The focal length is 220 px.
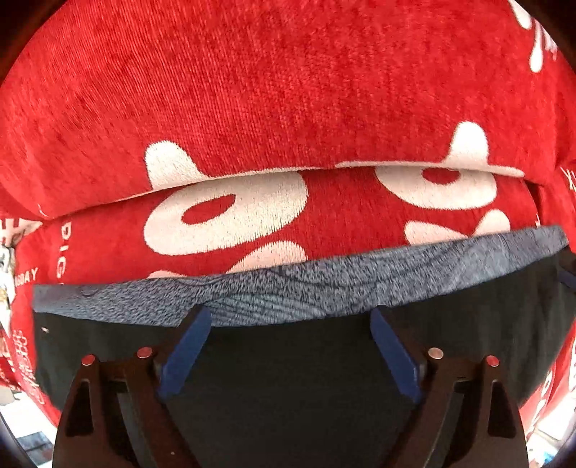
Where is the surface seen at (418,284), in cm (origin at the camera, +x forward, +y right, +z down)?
(13.7, 9.1, 2.8)

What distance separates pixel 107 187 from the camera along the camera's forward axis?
0.489 ft

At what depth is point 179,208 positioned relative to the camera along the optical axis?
18.4cm

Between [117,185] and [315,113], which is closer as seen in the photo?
[315,113]

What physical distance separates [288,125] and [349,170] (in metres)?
0.078

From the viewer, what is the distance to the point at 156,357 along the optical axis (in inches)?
2.70

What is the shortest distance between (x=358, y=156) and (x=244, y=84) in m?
0.086

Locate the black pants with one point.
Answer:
(288,382)

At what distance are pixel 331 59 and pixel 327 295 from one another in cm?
14.3

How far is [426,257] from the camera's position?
142 millimetres

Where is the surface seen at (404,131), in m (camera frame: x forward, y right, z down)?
(0.120, 0.077, -0.076)

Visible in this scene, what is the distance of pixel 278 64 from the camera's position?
0.296 ft

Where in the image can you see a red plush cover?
[288, 90]

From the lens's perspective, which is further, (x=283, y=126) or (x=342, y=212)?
(x=342, y=212)

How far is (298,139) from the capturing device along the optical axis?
128 mm

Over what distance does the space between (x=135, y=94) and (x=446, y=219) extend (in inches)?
10.00

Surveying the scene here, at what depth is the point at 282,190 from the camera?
179 millimetres

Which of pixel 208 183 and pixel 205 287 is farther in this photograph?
pixel 208 183

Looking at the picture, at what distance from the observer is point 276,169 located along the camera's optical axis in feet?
0.474
